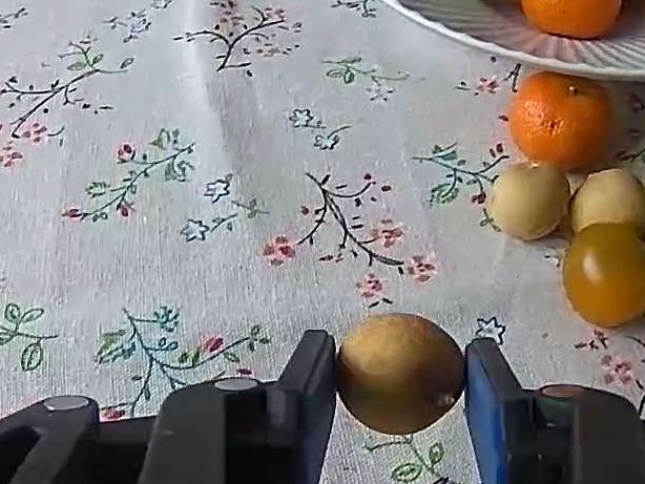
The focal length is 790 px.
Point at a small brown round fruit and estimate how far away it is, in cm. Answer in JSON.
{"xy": [400, 362], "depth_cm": 14.3}
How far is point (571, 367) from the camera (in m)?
0.223
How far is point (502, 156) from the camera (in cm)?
28.6
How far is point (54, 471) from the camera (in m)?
0.078
